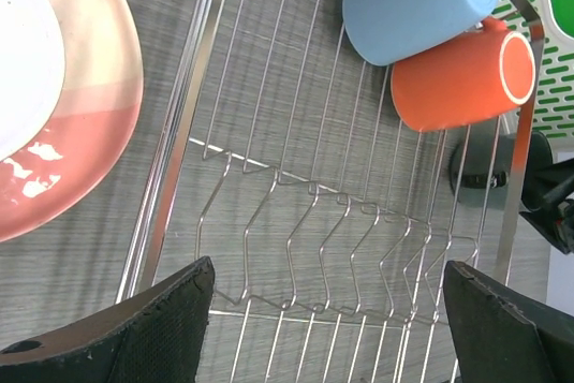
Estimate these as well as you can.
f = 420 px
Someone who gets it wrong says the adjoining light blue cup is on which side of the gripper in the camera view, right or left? left
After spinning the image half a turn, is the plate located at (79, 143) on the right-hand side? yes
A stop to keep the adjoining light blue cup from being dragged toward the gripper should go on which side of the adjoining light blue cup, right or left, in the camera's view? left
